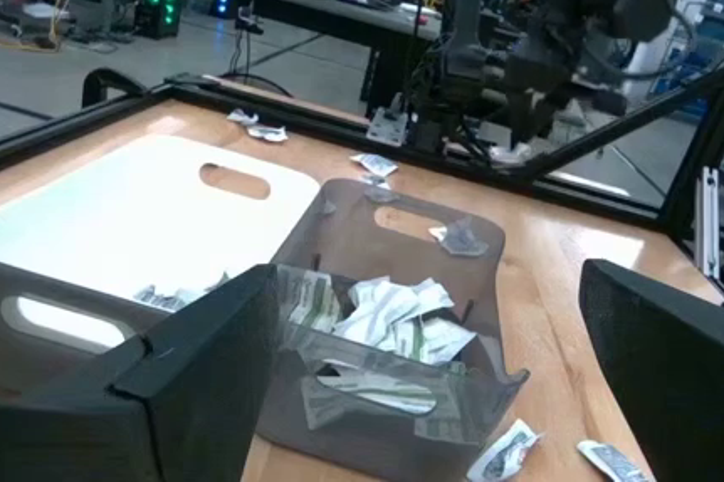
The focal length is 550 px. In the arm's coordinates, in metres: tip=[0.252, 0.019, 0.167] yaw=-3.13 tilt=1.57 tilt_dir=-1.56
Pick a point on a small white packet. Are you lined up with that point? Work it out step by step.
Small white packet: pixel (499, 457)
Spot straight below the gripper: below the image
Offset right in the image ~ 0.105 m
Offset up in the image ~ 0.137 m
Image right, in the arm's axes = (cos(yaw), sin(yaw)) = (cos(-3.13), sin(-3.13)) = (-1.000, -0.012)
Image up, in the arm's axes = (-sin(yaw), cos(yaw)) = (0.012, -1.000)
Move = offset right * image right + offset up * image up = 0.105 * (-1.000, -0.012) + 0.137 * (0.012, -1.000) = (-0.103, -0.138) m
Goal = tip + move = (0.252, 0.019) + (-0.103, -0.138) = (0.149, -0.119) m
Length of the move = sqrt((-0.103)**2 + (-0.138)**2) = 0.172 m
Lined up (within 0.02 m)? 0.172 >= 0.02, so no
